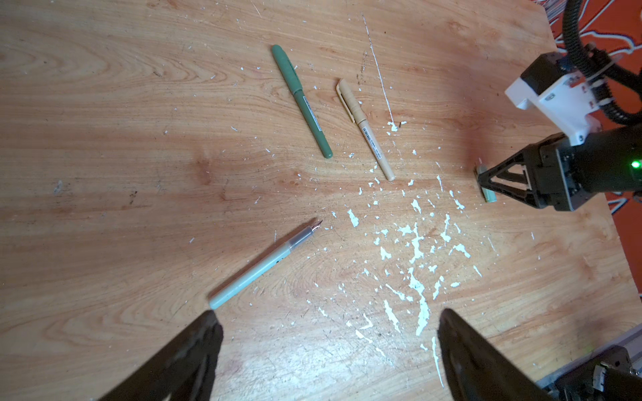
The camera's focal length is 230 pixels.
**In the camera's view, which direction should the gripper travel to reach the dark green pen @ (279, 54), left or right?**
left

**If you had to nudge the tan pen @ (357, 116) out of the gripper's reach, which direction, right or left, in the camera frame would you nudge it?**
right

